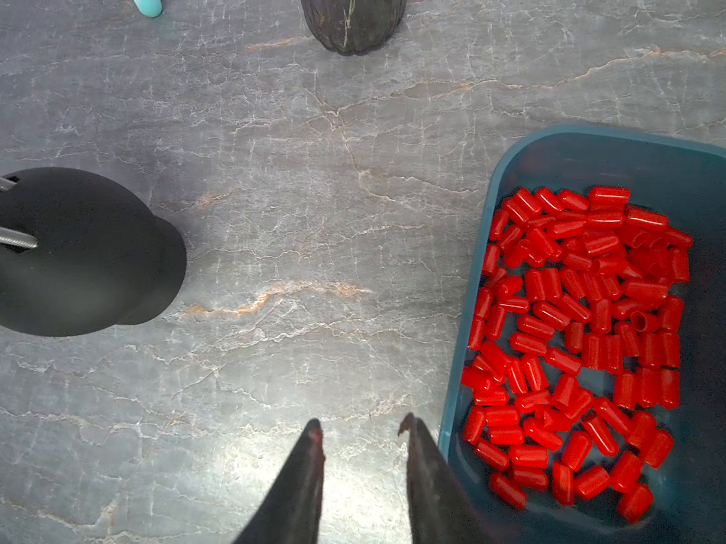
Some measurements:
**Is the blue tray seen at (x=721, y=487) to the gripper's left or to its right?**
To reach the blue tray, the hand has to go right.

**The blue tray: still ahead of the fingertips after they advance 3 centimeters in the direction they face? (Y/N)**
Y.

